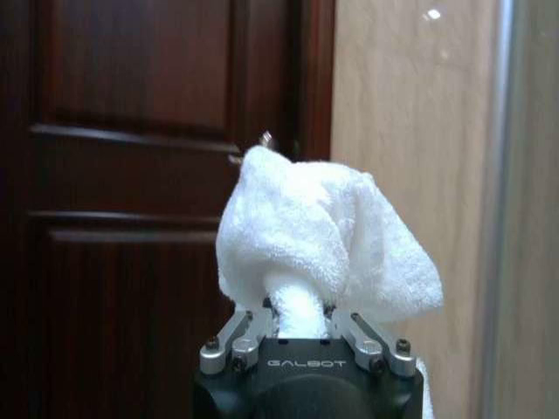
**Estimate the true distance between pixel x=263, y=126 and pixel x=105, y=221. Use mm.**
My estimate is 417mm.

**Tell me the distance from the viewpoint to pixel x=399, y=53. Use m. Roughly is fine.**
Maybe 0.74m.

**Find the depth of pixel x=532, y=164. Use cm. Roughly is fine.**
The camera is 89cm from pixel x=532, y=164.

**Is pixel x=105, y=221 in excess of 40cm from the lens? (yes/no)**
Yes.

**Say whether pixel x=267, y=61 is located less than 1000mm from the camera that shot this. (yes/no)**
Yes.

